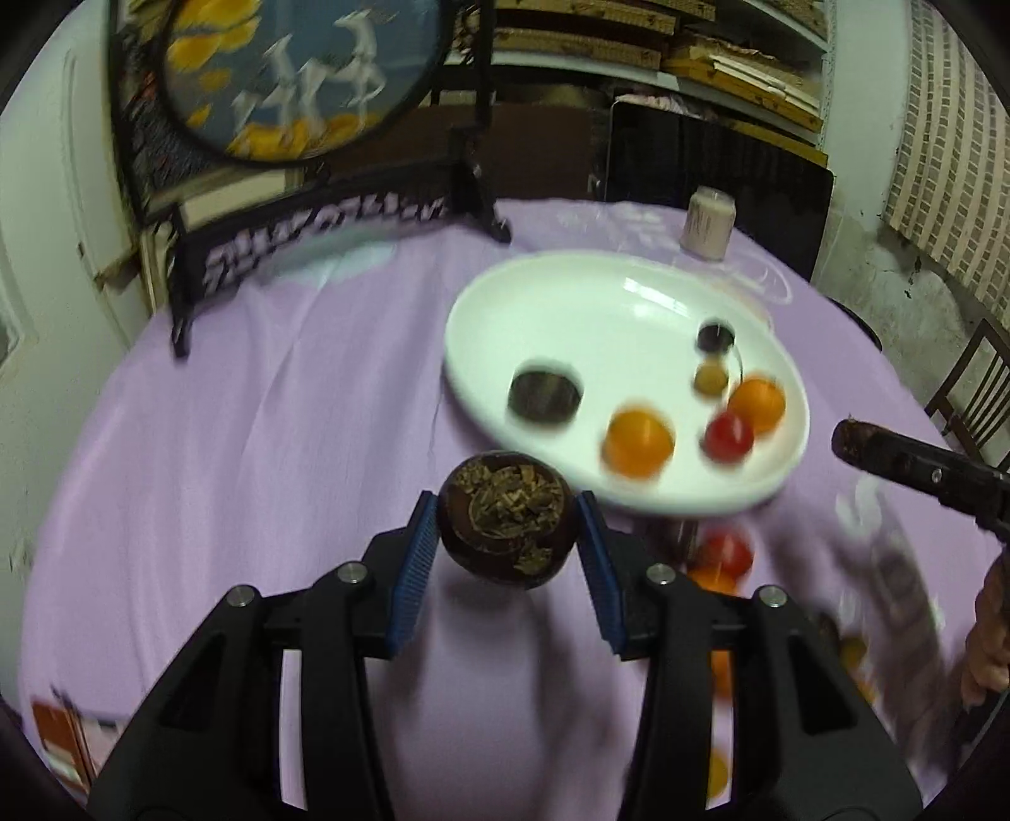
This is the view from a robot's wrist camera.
Q1. To protect a centred gripper from the red tomato near [730, 437], on which side should a bumper pad go, left or right?
A1. right

Q2. If a person has spotted the dark cherry near [715, 335], is looking rightward in the picture the right advice for finding the dark brown round fruit near [509, 520]?
A2. no

Q3. A time-of-flight sensor at the camera times light round trips. Which gives the shorter round trip: the dark cherry near [715, 335] or the dark brown round fruit near [509, 520]?
A3. the dark brown round fruit

Q4. Suppose a robot must pull the red tomato near [730, 437], not push it, so it ends up further off-centre in the image. Which side of the red tomato near [730, 437] should the gripper hold, left or right?
A4. right

Q5. Sorting objects by depth in ascending order, with depth measured from the camera, which comes last, the dark cherry near [715, 335] or the dark brown round fruit near [509, 520]?
A5. the dark cherry

Q6. Which side edge of the frame is the dark cherry near [715, 335] closest to: left or right?
A6. right

